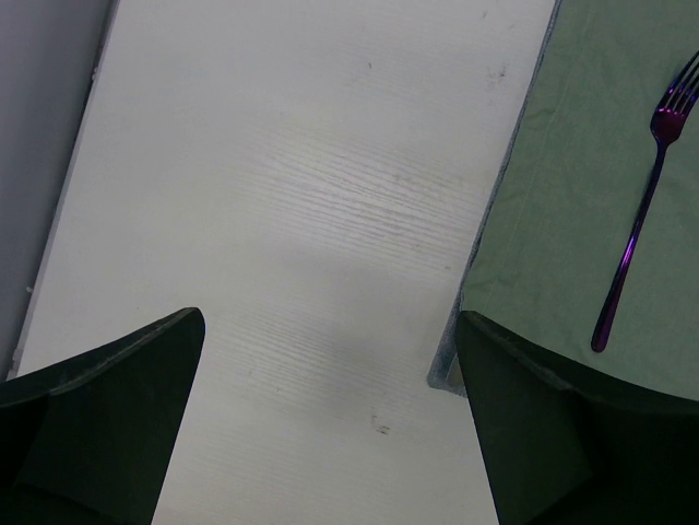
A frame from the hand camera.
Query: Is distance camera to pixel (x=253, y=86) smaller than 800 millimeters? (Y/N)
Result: Y
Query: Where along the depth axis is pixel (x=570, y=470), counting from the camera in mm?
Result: 74 millimeters
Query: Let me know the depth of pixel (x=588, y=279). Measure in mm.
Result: 303 millimeters
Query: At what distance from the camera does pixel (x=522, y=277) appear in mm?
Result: 305 millimeters
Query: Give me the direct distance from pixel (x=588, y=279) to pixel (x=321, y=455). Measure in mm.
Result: 234 millimeters
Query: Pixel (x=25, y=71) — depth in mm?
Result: 306 millimeters
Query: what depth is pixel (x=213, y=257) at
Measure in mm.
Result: 320 millimeters
